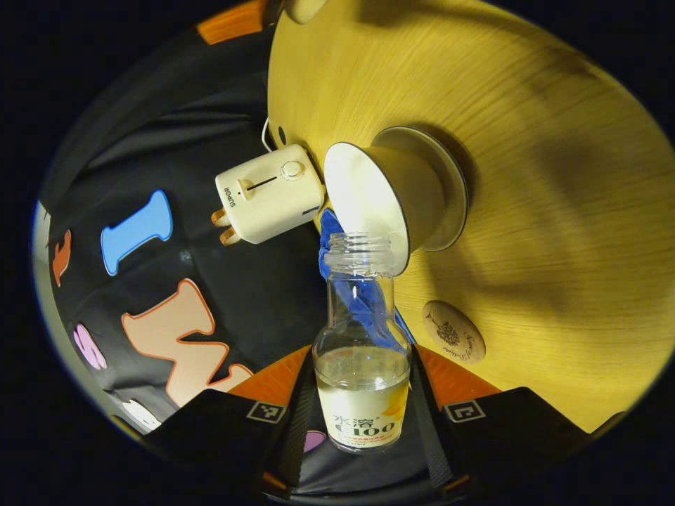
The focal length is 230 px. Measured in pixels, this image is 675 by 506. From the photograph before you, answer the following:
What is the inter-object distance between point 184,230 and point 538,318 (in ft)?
1.98

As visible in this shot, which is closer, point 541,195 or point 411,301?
point 541,195

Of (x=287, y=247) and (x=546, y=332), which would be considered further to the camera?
(x=287, y=247)

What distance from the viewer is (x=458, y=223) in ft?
0.34

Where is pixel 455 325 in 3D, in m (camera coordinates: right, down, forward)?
(0.100, 0.072, 0.165)

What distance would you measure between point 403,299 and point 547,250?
210 millimetres

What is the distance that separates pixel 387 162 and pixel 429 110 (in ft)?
0.19

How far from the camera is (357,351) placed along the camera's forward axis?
0.10 m

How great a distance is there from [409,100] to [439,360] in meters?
0.17

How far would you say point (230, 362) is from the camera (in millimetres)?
406

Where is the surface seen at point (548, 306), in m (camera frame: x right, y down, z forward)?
(0.111, 0.032, 0.076)

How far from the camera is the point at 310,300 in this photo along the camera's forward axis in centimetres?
48.7

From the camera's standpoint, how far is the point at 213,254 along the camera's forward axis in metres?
0.45

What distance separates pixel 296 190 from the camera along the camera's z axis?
30.6 centimetres

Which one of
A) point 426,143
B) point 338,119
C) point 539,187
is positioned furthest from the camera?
point 338,119

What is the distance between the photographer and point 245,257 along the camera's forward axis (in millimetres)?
469

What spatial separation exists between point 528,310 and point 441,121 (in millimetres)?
133

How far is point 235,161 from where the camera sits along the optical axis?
1.625 feet

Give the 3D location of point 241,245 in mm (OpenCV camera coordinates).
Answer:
(-216, -19, 471)

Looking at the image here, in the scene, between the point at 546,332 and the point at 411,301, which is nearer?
the point at 546,332

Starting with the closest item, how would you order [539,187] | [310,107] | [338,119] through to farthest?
[539,187], [338,119], [310,107]

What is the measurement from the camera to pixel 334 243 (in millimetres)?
105

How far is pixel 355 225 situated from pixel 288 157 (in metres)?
0.23
